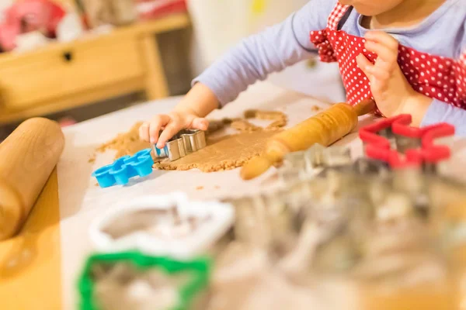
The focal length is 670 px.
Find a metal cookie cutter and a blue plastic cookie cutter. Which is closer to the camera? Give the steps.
Metal cookie cutter: at (407, 142), depth ~ 57.4 cm
Blue plastic cookie cutter: at (125, 169), depth ~ 66.9 cm
Depths: 57.4 < 66.9
Closer to the camera: metal cookie cutter
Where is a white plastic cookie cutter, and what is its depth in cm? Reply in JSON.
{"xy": [162, 226], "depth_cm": 51.9}
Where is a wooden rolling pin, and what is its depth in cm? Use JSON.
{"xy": [309, 136], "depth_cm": 61.9}
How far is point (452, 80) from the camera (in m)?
0.673
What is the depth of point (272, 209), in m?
0.510
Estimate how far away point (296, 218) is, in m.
0.499
